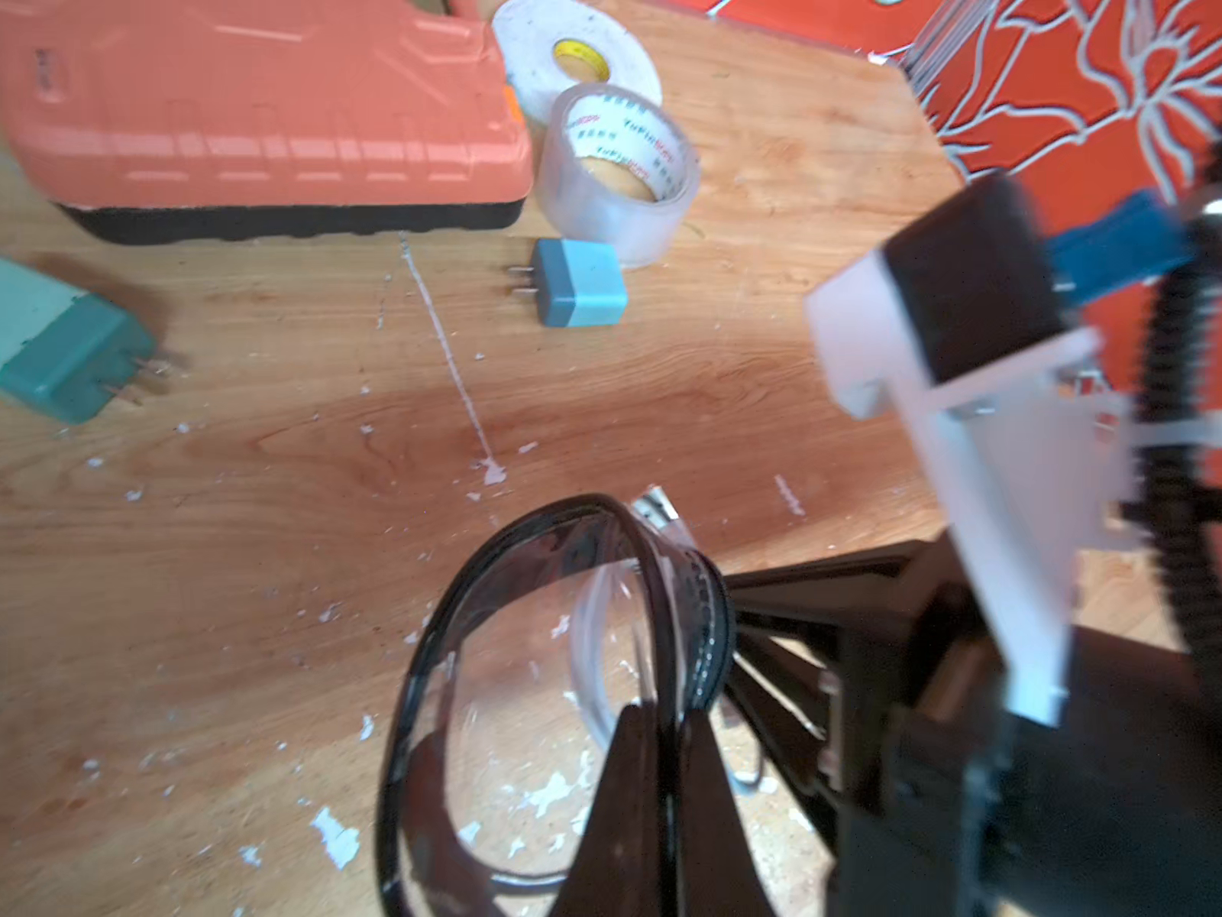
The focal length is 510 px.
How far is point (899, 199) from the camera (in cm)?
49.7
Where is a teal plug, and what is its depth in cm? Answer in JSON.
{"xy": [573, 269], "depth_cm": 28.0}
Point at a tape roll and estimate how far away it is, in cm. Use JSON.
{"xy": [609, 125], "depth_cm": 33.3}
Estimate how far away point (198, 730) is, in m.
0.180
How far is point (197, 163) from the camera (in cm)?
19.9
